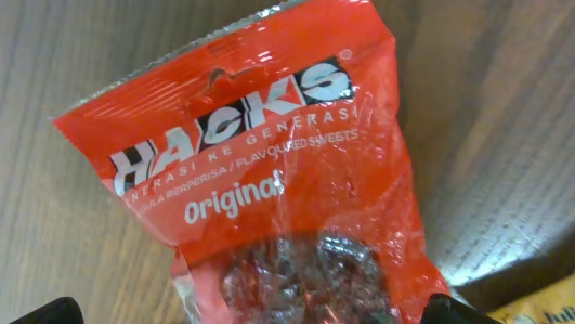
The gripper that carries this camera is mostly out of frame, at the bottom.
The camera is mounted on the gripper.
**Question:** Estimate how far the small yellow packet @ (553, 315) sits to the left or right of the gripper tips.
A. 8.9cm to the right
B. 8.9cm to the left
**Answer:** A.

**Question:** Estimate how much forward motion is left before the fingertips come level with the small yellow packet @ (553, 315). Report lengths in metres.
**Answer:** 0.006m

